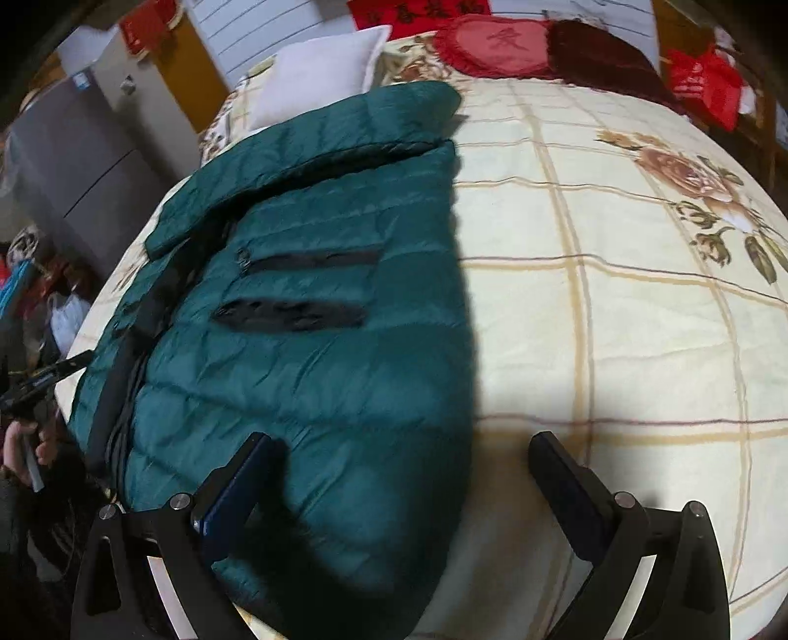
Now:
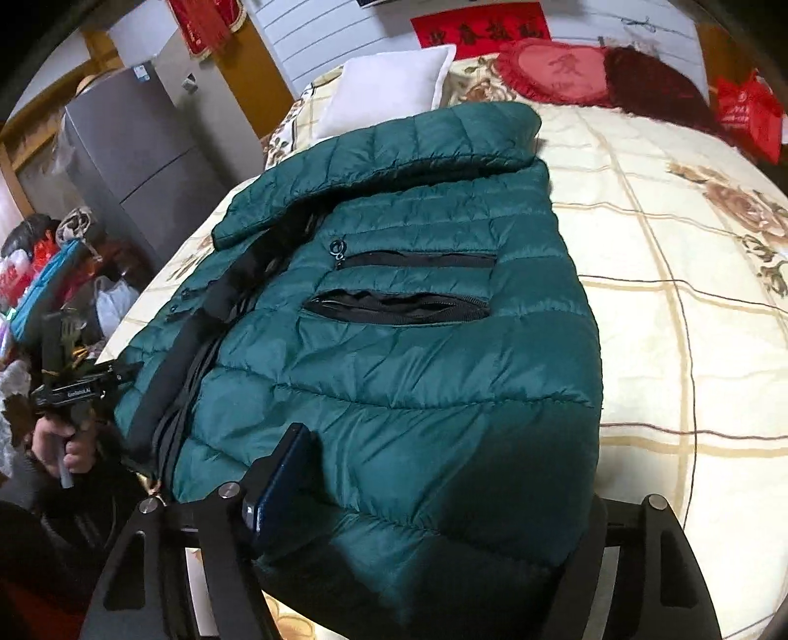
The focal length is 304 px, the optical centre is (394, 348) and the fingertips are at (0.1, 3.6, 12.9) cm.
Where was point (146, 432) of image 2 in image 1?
[100, 449]
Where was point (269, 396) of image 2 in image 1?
[184, 407]
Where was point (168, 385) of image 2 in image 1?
[113, 403]
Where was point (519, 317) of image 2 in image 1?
[387, 324]
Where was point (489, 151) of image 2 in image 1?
[390, 138]
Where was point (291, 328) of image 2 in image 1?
[199, 341]
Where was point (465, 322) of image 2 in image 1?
[340, 330]
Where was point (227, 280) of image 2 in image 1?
[153, 295]
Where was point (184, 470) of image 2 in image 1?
[132, 480]
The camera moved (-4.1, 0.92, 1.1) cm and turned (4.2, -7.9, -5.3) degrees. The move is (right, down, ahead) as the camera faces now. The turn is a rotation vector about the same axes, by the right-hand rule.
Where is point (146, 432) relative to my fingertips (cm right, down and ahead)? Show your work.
In image 1: (100, 449)
Lens distortion: too large to triangulate
Depth by eye ≈ 15.0 cm
Right of the camera ≈ -17.0 cm
Down from the camera ≈ 5.8 cm
Offset = (right, down, depth) − fingertips = (-17.0, 5.8, 15.0) − (0.1, 3.6, 12.9) = (-17.1, 2.2, 2.1) cm
Would the fingertips close on that exact spot? no
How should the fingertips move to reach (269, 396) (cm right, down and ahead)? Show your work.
In image 1: (184, 407)
Lens distortion: too large to triangulate
Depth by eye ≈ 14.7 cm
Right of the camera ≈ -6.5 cm
Down from the camera ≈ 2.5 cm
Offset = (right, down, depth) − fingertips = (-6.5, 2.5, 14.7) − (0.1, 3.6, 12.9) = (-6.6, -1.1, 1.8) cm
Would the fingertips close on that exact spot? no
